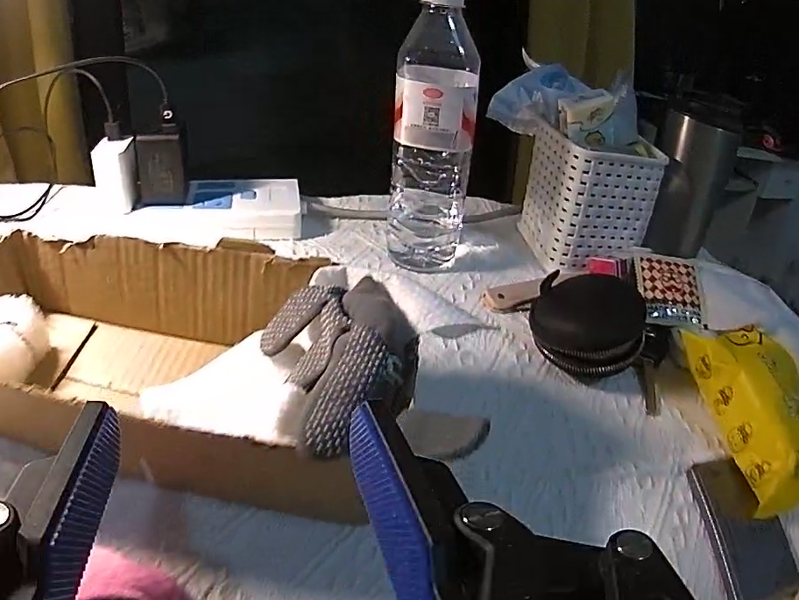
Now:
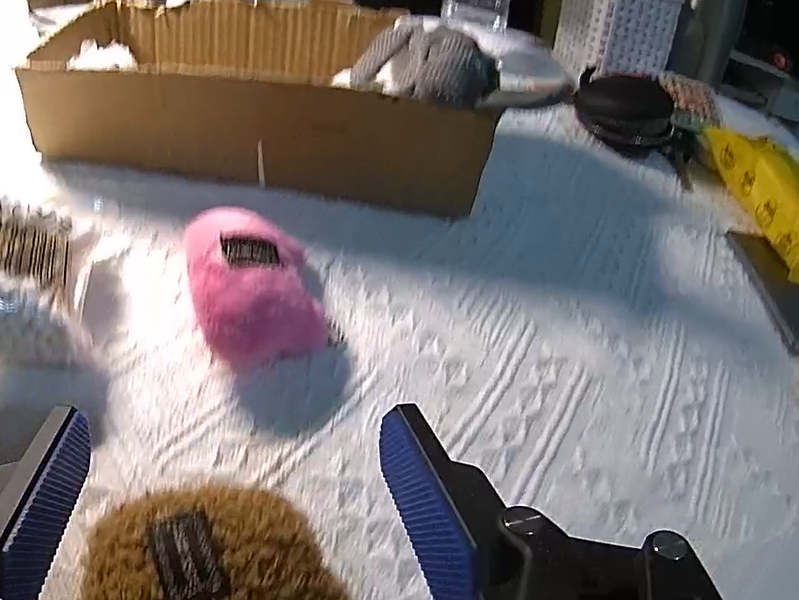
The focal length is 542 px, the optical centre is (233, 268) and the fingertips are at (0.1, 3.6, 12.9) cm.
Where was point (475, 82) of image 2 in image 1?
[384, 389]
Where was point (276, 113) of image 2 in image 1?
[157, 443]
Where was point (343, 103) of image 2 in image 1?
[222, 446]
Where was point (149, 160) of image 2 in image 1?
[44, 445]
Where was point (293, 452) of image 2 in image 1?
out of view
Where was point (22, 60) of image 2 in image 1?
out of view
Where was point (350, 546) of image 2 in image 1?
out of view
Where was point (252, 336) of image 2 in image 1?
out of view
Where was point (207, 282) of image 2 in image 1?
out of view
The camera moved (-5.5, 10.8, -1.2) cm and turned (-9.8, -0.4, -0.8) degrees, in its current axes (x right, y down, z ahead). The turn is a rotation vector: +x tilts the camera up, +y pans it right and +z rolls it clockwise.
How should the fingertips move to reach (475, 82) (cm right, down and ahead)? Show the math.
Match in image 1: (384, 389)
Lens distortion: too large to triangulate
Depth ≈ 22.7 cm
Right of the camera ≈ 11.4 cm
Down from the camera ≈ -8.8 cm
Offset = (right, down, depth) − fingertips = (11.4, -8.8, 22.7) − (0.1, 3.6, 12.9) = (11.3, -12.4, 9.8) cm
Between the fingers? no
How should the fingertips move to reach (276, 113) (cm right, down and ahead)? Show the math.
Match in image 1: (157, 443)
Lens distortion: small
Corrected for the turn = (157, 443) rotated by (9.8, 0.4, 0.8) degrees = (162, 344)
Disparity in y = 344 − 113 = 231 px
Pixels from centre = 344 − 268 = 76 px
Depth = (focal length × move down − pixels from centre × move ahead) / disparity = (542 × 10.8 − 76 × (-1.2)) / 231 = (5853.6 − (-91.2)) / 231 = 5944.8 / 231 = 25.7 cm
Right of the camera ≈ 2.1 cm
Down from the camera ≈ -7.6 cm
Offset = (right, down, depth) − fingertips = (2.1, -7.6, 25.7) − (0.1, 3.6, 12.9) = (2.0, -11.2, 12.8) cm
Between the fingers? no
